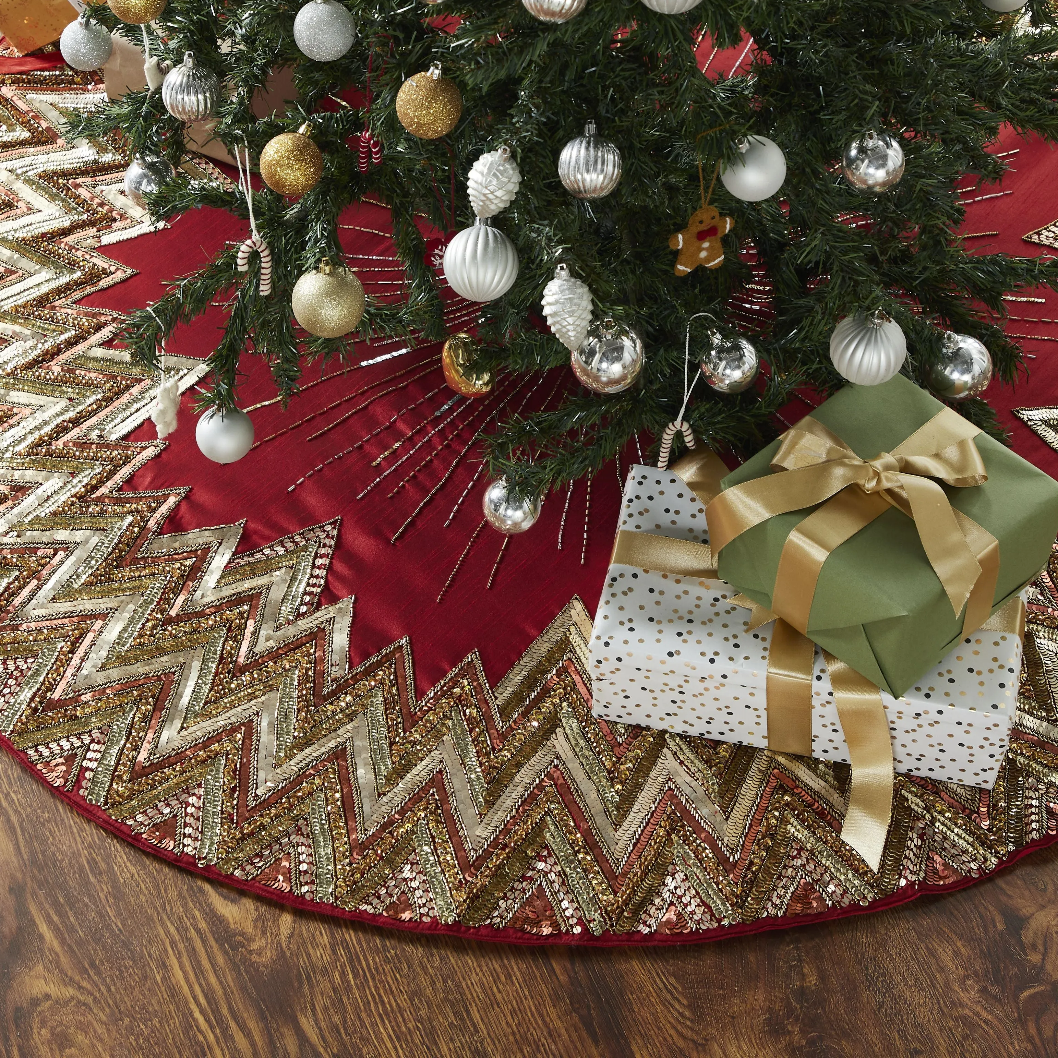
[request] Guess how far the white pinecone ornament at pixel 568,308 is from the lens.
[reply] 5.3 feet
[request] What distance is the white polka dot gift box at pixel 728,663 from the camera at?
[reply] 5.5 feet
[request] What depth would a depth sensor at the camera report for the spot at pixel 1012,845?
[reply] 5.6 feet
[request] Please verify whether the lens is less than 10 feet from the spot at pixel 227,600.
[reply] Yes
